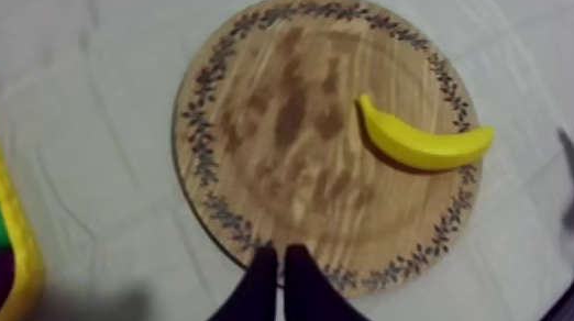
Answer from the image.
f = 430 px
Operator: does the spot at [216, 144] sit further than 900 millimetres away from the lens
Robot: No.
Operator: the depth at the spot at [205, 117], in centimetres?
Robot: Approx. 38.2 centimetres.
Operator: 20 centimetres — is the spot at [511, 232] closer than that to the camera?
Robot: No.
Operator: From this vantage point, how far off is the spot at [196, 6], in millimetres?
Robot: Approx. 435 millimetres.
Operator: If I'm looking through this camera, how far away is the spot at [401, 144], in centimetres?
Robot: Approx. 38.1 centimetres.
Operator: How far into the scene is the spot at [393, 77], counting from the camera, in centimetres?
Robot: Approx. 43.0 centimetres.
